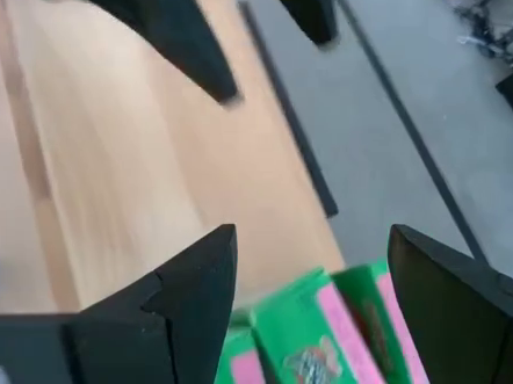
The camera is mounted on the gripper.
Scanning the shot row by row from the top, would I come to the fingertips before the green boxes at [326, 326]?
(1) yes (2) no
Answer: 1
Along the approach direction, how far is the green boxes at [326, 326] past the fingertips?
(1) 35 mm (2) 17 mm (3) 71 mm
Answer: 1
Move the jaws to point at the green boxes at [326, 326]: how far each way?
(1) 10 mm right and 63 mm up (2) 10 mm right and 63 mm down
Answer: 2
